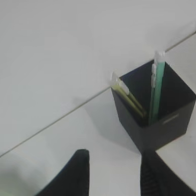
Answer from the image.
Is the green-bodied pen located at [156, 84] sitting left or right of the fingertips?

Right.

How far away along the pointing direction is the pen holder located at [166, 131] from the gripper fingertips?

0.170 m.

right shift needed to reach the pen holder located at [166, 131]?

Yes.

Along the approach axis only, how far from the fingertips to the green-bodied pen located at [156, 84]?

0.194 m.

